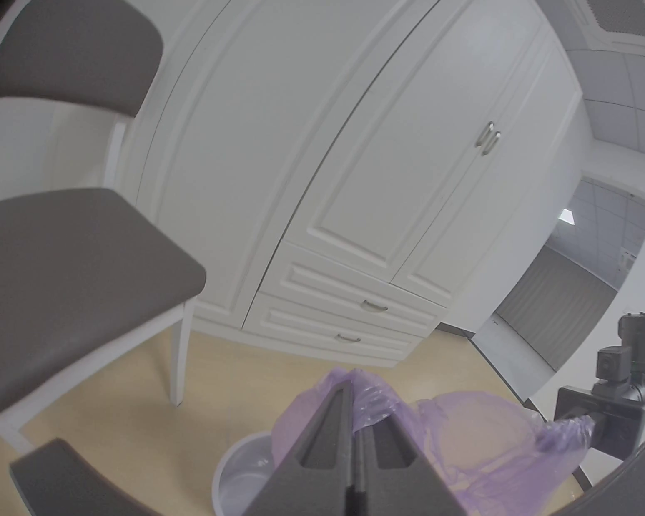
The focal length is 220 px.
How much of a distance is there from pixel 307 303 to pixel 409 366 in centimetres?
83.6

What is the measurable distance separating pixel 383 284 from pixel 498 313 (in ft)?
20.197

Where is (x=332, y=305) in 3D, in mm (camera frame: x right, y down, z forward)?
(34, 162, 723)

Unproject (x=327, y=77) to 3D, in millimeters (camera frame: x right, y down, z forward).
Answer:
(0, -417, 420)

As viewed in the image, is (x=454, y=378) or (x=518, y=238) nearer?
(x=454, y=378)

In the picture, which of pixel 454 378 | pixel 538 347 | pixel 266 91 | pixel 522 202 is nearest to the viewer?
pixel 266 91

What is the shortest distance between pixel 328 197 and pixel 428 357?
1.327 m

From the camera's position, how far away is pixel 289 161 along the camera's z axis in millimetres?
501

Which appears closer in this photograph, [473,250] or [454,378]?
[473,250]

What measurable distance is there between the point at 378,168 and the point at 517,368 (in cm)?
332.5

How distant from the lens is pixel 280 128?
0.462m

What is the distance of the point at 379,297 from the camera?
741 mm

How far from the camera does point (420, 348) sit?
4.391 ft

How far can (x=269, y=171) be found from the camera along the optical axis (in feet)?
1.657

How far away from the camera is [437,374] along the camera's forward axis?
1.150 m

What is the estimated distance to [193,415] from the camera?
449mm

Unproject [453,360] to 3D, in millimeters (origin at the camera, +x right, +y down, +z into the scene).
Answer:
(1037, 819, 1418)

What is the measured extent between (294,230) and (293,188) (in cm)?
11.1

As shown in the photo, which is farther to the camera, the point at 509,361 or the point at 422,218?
the point at 509,361

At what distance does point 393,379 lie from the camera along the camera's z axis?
37.27 inches

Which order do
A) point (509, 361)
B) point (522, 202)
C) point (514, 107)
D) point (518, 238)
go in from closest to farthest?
point (514, 107), point (522, 202), point (518, 238), point (509, 361)

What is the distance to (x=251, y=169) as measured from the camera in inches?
19.48

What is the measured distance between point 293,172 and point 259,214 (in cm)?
13.7
